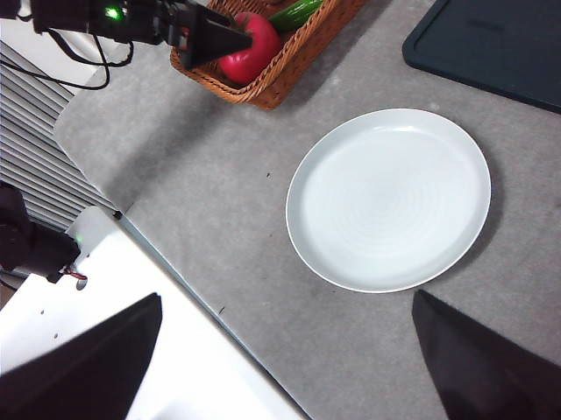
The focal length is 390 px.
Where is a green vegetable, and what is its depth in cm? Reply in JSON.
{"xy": [291, 17], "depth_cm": 49.4}
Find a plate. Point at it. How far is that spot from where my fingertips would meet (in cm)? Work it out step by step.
Where the fingertips would meet: pixel (290, 303), depth ≈ 12.3 cm
Plate: pixel (388, 200), depth ≈ 36.9 cm
Forward = object depth − fingertip depth = 36.9 − 12.3 = 24.6 cm
Right of the fingertips ≈ 9.4 cm
Down from the fingertips ≈ -3.7 cm
Total distance = √(forward² + right² + down²) = √(24.6² + 9.4² + (-3.7)²) = 26.6 cm
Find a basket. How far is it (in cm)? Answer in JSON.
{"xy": [304, 44], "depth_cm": 45.4}
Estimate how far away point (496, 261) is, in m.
0.311
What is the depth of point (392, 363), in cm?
31.4
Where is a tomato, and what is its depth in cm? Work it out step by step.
Location: (242, 66)
Edge pixels: (238, 82), (264, 17)
Size in the image = √((264 − 238)² + (82 − 17)²) = 70 px
Actual size ≈ 8.1 cm
Distance = focal length × actual size / size in the image = 390 × 8.1 / 70 = 45.1 cm
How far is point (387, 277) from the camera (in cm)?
33.8
